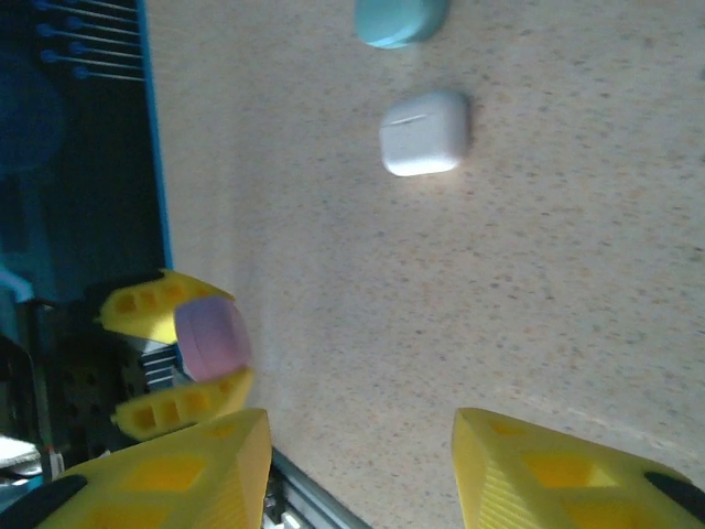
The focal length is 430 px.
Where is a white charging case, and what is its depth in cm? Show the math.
Location: (424, 129)
Edge pixels: (420, 96), (430, 171)
Size in the image = sqrt((430 - 420)**2 + (171 - 96)**2) = 76 px
Physical size ~ 4.2 cm
Depth = focal length * physical size / size in the image = 430 * 4.2 / 76 = 23.8 cm
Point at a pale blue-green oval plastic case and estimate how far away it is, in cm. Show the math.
Location: (388, 24)
Edge pixels: (356, 24), (441, 24)
Size in the image = 441 - 356 = 85 px
Physical size ~ 5.3 cm
Depth = focal length * physical size / size in the image = 430 * 5.3 / 85 = 26.8 cm
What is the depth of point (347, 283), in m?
0.351
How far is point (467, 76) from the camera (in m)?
0.239
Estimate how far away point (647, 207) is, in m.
0.180
